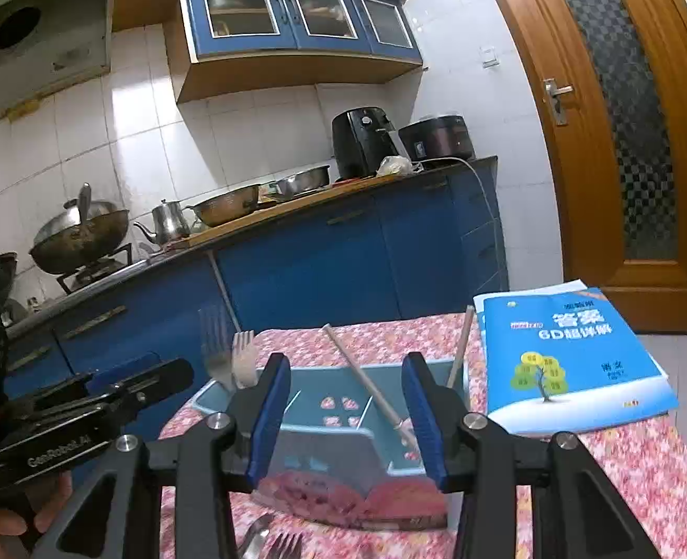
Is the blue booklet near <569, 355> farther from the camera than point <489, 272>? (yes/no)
no
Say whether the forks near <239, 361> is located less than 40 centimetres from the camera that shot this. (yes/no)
yes
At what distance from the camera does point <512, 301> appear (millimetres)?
about 422 millimetres
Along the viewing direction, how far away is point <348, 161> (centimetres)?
about 115.5 centimetres
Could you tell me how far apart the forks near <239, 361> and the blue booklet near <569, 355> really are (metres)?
about 0.325 metres
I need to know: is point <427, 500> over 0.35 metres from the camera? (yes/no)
no
